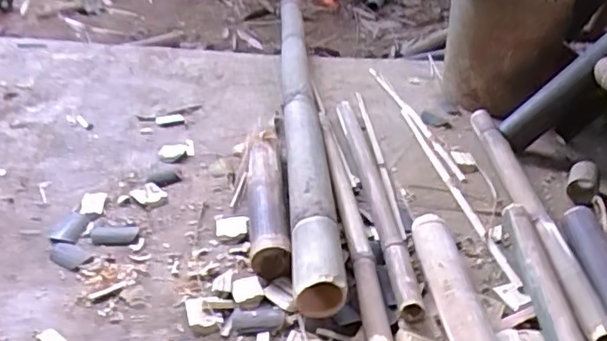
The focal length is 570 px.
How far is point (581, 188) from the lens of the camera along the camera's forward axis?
103.3 centimetres

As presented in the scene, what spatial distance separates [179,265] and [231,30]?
146.8 cm

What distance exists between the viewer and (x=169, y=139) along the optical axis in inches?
44.91

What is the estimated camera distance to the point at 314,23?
2.210m

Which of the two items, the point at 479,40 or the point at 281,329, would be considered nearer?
the point at 281,329

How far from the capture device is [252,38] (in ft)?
7.129

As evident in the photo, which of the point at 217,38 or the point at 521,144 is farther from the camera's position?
the point at 217,38

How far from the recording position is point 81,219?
0.906 metres

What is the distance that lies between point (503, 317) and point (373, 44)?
1.591 meters

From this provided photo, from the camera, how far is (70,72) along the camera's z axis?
1.442m

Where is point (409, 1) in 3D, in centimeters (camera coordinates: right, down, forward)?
(48.7, -77.6, 261.1)

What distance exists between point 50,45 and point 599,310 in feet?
4.711

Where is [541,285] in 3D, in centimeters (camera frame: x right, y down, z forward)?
(32.8, 15.9, 77.7)

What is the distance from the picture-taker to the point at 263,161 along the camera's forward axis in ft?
3.300

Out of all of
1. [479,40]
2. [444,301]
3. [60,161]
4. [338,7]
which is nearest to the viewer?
[444,301]

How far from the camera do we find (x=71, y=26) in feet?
6.749

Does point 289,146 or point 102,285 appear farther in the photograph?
point 289,146

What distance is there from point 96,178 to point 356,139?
48.1 cm

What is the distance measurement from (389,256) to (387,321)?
10.0 centimetres

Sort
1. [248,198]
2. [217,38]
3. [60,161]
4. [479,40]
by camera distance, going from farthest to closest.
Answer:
[217,38]
[479,40]
[60,161]
[248,198]

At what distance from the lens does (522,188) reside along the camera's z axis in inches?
40.26

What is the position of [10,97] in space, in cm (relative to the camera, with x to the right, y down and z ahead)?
(-63.4, -15.8, 124.8)

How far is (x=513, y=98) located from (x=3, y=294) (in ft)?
3.506
